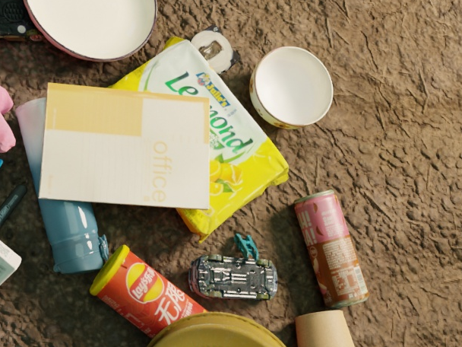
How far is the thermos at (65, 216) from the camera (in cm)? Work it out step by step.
Edges: (39, 97), (83, 272)
Physical span parallel to the image plane ~ 22.2 cm
Apparent span = sqrt((83 - 39)**2 + (272 - 97)**2) = 180 px
Focal length ~ 700 px
Depth = focal length * physical span / apparent span = 700 * 22.2 / 180 = 86.3 cm
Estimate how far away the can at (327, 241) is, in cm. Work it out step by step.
Edges: (312, 194), (348, 306)
Physical span parallel to the image plane ~ 15.4 cm
Apparent span = sqrt((348 - 312)**2 + (306 - 194)**2) = 118 px
Depth = focal length * physical span / apparent span = 700 * 15.4 / 118 = 91.4 cm
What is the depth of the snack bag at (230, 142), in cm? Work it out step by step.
Edges: (143, 64), (244, 205)
Physical span parallel to the image plane ~ 22.5 cm
Apparent span = sqrt((244 - 143)**2 + (205 - 64)**2) = 173 px
Depth = focal length * physical span / apparent span = 700 * 22.5 / 173 = 91.0 cm
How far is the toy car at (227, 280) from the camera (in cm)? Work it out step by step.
Edges: (188, 276), (277, 279)
Physical span parallel to the image plane ~ 11.5 cm
Apparent span = sqrt((277 - 188)**2 + (279 - 276)**2) = 89 px
Depth = focal length * physical span / apparent span = 700 * 11.5 / 89 = 90.4 cm
